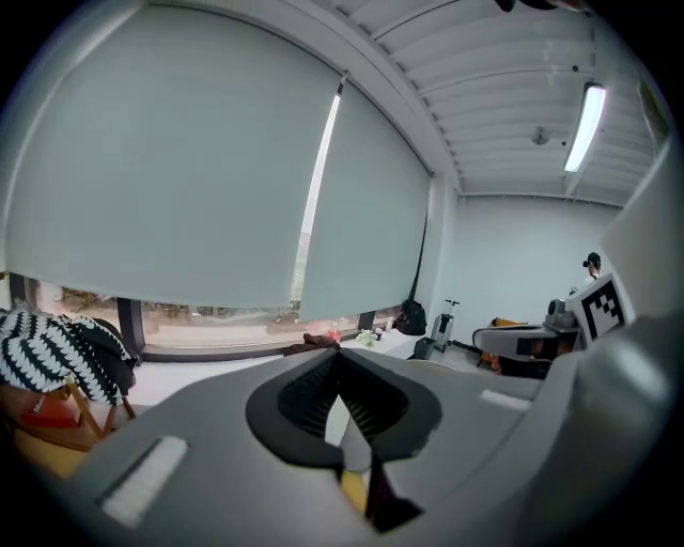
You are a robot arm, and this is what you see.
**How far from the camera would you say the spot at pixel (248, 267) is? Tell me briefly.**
0.69 m.

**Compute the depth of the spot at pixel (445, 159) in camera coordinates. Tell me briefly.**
1.77 m, roughly.

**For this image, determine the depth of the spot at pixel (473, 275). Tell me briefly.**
Its depth is about 2.46 m.

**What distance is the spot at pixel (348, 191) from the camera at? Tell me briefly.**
Around 1.01 m.

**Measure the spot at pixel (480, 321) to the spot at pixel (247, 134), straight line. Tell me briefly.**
approx 3.80 m

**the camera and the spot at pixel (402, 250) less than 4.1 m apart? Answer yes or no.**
Yes

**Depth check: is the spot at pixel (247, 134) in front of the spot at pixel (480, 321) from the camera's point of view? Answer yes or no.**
Yes

